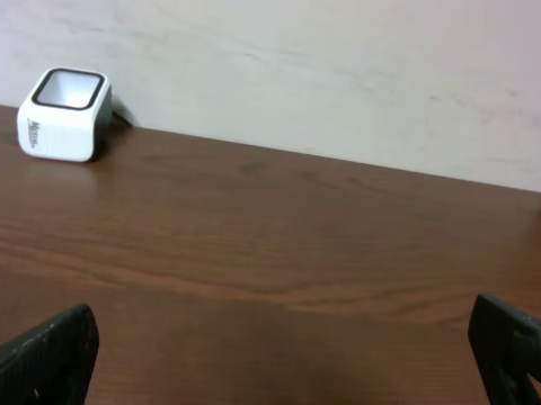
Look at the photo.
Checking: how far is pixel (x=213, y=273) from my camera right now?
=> It's about 32.5 centimetres away.
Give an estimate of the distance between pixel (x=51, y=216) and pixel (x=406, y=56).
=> I'd say 46.7 centimetres.
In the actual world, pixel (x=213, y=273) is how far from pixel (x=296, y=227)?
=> It's about 11.5 centimetres.
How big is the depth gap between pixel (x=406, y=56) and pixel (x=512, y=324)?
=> By about 41.0 centimetres.
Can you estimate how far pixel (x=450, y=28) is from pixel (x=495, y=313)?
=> About 49.7 centimetres, straight-line.
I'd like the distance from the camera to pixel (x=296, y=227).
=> Close to 40.1 centimetres.
